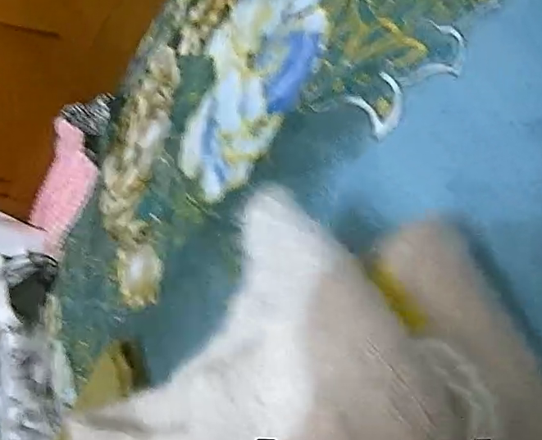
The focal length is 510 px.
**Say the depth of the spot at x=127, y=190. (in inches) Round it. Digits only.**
23

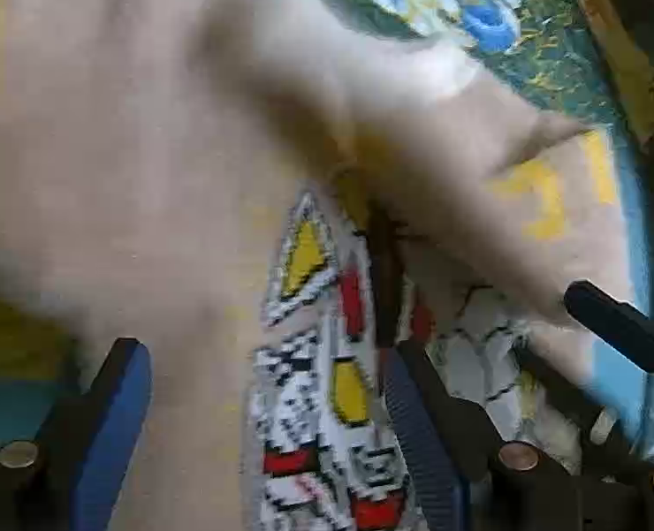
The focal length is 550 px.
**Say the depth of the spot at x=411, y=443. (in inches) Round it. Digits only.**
4

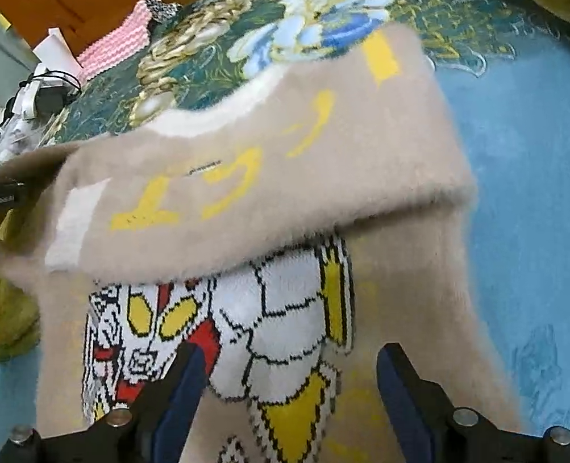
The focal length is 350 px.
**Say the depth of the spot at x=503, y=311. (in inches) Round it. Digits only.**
6

